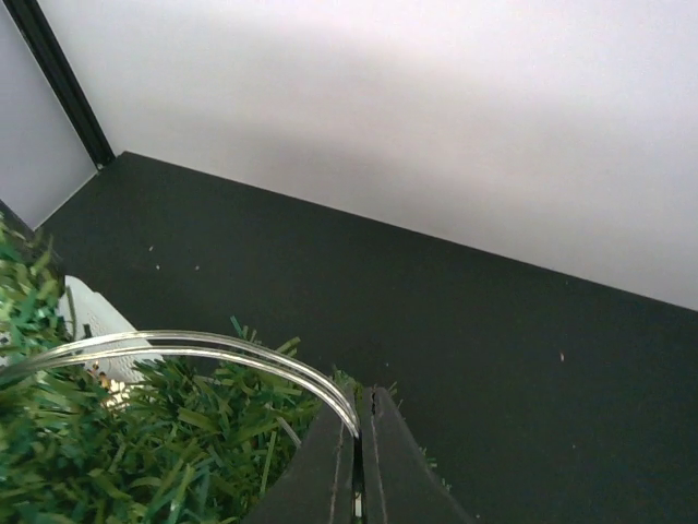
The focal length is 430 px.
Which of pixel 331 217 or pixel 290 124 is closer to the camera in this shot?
pixel 290 124

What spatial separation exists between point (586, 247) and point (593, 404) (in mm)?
210

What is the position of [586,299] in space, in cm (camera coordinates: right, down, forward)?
(34.6, 5.2, 60.6)

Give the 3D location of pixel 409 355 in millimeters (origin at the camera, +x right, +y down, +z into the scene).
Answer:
(83, 118, 550)

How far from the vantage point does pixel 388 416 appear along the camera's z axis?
0.077 m

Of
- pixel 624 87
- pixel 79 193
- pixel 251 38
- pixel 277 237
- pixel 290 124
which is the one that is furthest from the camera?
pixel 79 193

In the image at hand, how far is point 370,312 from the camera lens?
0.588m

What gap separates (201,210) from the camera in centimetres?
70.0

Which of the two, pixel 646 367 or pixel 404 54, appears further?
pixel 646 367

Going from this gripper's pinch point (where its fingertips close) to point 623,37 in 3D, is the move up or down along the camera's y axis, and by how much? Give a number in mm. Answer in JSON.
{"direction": "up", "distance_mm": 243}

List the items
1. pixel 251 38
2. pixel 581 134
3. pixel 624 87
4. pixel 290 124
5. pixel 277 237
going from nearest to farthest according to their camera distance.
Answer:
pixel 624 87
pixel 581 134
pixel 251 38
pixel 290 124
pixel 277 237

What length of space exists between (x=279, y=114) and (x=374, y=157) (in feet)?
0.484

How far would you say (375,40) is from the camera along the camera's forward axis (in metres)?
0.477

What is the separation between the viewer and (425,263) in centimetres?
64.0

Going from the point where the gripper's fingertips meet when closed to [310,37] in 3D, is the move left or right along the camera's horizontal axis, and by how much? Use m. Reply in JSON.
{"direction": "left", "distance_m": 0.043}

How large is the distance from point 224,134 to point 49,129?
12.00 inches

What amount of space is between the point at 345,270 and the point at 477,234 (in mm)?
206

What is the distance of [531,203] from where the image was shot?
0.567 m

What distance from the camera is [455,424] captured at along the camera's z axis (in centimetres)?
49.8

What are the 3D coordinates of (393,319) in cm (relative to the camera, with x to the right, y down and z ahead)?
(6.6, 7.6, 58.3)

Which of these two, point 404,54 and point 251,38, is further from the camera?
point 251,38

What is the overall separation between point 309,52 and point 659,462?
2.051 ft

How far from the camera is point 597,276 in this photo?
62.1 centimetres

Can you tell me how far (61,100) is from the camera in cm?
70.5

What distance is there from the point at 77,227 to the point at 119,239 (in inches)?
3.18

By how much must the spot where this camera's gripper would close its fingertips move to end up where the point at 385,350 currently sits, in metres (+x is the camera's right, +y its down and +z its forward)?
(0.050, 0.080, 0.458)

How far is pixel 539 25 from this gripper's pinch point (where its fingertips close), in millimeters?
449
